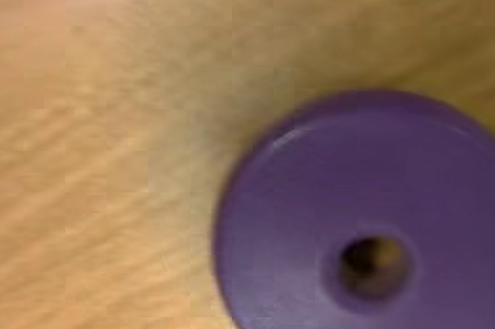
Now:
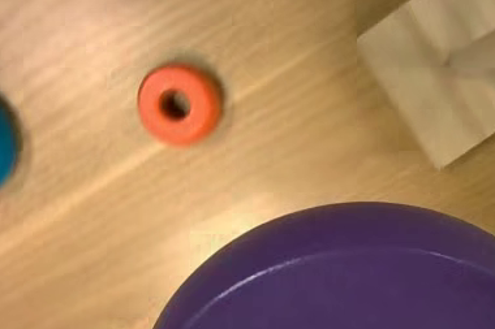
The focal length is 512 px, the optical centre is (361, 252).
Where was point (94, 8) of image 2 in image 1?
out of view
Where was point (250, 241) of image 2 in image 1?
on the gripper
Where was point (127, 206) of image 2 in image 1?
out of view
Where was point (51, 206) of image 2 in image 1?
out of view
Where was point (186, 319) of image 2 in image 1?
on the gripper
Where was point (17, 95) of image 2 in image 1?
out of view
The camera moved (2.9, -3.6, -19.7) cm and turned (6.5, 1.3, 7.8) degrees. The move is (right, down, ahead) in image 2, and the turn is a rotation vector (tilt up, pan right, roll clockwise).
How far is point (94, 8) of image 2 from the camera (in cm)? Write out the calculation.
Match in image 1: out of view, so can't triangulate
Depth ≈ 27.3 cm
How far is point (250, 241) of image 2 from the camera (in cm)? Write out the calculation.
Match in image 1: it moves with the camera, so can't triangulate
Depth ≈ 7.7 cm
